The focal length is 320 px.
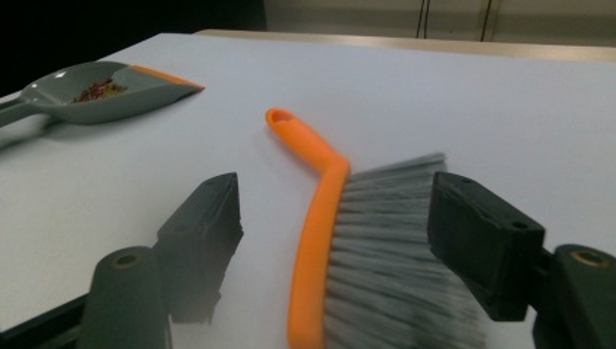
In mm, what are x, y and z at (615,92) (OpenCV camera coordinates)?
(241, -64, 247)

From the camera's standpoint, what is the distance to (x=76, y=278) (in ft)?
0.581

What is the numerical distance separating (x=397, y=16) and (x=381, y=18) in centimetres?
6.9

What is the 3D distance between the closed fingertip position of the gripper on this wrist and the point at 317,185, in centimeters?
9.7

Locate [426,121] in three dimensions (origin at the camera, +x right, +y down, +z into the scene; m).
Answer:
(0.095, -0.042, 0.253)

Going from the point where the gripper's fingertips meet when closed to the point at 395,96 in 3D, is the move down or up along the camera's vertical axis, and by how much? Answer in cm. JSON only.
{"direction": "up", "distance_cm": 7.7}

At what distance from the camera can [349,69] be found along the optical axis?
0.352 meters

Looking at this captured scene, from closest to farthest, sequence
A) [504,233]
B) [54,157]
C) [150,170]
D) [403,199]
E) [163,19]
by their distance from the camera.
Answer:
[504,233] → [403,199] → [150,170] → [54,157] → [163,19]

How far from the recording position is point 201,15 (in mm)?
1070

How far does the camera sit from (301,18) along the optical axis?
60.19 inches

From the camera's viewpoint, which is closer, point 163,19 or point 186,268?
point 186,268

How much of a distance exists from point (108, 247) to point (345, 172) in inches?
6.09

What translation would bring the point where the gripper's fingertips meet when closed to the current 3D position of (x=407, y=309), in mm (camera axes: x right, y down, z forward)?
(33, 50, 19)

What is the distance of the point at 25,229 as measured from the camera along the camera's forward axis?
0.711 feet

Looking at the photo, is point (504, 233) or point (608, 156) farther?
point (608, 156)

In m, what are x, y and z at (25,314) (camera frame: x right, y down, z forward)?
(-0.147, 0.073, 0.163)

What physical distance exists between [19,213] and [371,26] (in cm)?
144.1

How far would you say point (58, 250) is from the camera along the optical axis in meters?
0.196

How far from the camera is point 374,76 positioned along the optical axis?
0.330 m

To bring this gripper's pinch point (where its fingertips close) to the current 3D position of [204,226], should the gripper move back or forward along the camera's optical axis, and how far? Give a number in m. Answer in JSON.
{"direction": "back", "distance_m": 0.039}

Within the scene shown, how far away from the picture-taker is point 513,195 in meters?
0.182

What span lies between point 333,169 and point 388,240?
0.062 meters

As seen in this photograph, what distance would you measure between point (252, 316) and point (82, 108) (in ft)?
0.991

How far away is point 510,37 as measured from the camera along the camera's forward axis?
3.960 ft

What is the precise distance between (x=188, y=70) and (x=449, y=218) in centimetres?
42.1

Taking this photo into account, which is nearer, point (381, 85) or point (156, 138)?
point (156, 138)

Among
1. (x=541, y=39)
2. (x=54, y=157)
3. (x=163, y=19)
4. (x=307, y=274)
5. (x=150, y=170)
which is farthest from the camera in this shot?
(x=541, y=39)
